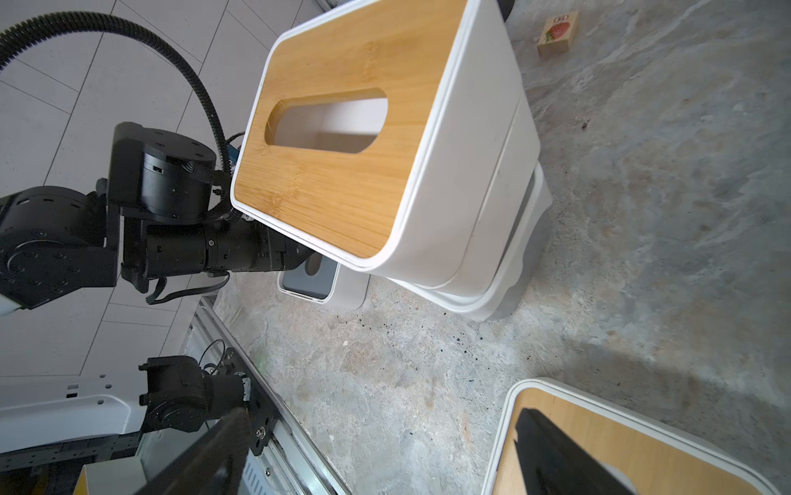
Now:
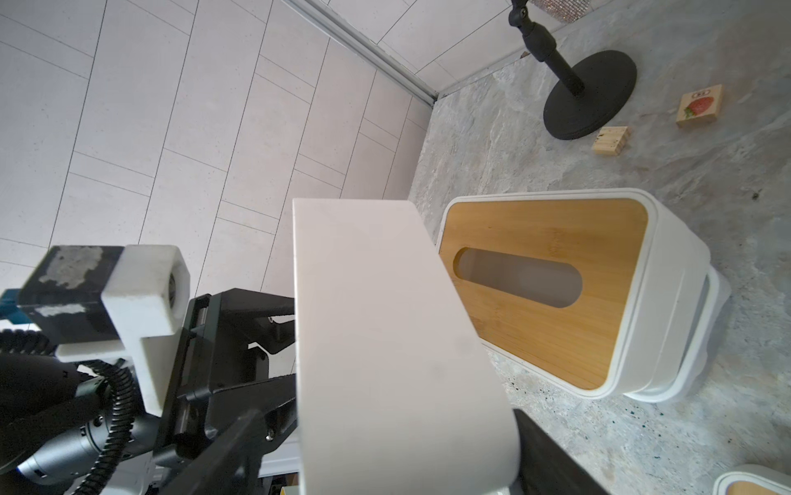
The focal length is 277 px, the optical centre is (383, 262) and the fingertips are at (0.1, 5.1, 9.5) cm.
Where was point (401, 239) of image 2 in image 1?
out of view
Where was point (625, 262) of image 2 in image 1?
[435, 64]
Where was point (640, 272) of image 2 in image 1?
[449, 70]
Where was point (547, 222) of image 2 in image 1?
[365, 36]
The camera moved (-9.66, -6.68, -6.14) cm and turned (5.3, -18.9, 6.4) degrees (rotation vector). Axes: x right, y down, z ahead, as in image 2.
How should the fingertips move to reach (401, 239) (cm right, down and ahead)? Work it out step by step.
Match in image 1: out of view, so can't triangulate
Depth: about 12.4 cm
Right of the camera = (x - centre x) * depth / focal length = (401 - 383) * 12.4 / 277 = 0.8 cm
Down from the camera = (y - centre y) * depth / focal length = (239 - 262) * 12.4 / 277 = -1.0 cm
Offset = (right, down, depth) - fingertips = (0.8, -1.0, 12.4) - (0.1, 5.1, 9.5) = (0.7, -6.1, 2.9) cm
Between the fingers? no
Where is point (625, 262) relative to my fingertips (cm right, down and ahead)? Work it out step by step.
Match in image 1: (435, 64)
Lens distortion: small
Without the rotation = (435, 64) rotated by (-5.3, 18.9, -6.4) degrees = (509, 72)
Parallax in y = 72 - 262 = -190 px
Pixels from centre = 72 - 262 = -190 px
Depth = (focal length * move down - pixels from centre * move ahead) / parallax = (277 * (-6.68) - (-190) * (-6.14)) / (-190) = (-1850.36 - 1166.6) / (-190) = -3016.96 / (-190) = 15.9 cm
Right of the camera = (x - centre x) * depth / focal length = (625 - 383) * 15.9 / 277 = 13.9 cm
Down from the camera = (y - centre y) * depth / focal length = (262 - 262) * 15.9 / 277 = 0.0 cm
Offset = (right, down, depth) - fingertips = (13.9, 0.0, 15.9) - (0.1, 5.1, 9.5) = (13.8, -5.1, 6.4) cm
Between the fingers? no
